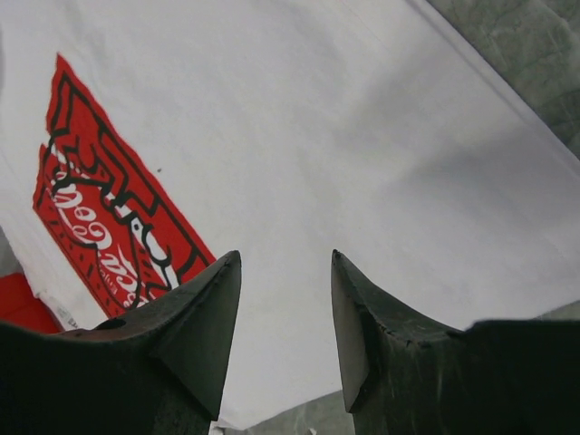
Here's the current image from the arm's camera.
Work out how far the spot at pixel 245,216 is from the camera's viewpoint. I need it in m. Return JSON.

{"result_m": 0.256}

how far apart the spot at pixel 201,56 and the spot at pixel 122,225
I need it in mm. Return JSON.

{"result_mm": 204}

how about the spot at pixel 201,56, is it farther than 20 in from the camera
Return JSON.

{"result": false}

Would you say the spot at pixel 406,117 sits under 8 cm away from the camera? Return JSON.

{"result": false}

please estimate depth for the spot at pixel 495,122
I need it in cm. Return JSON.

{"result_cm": 15.3}

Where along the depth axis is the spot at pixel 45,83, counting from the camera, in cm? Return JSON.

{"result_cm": 35.1}

